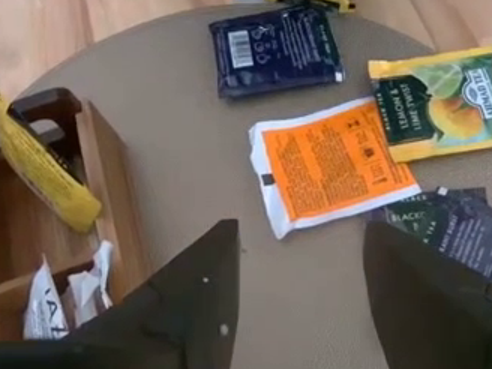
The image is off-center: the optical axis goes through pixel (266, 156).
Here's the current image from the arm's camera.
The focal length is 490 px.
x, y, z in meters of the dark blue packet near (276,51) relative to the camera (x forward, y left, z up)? [0.299, -0.010, 0.065]
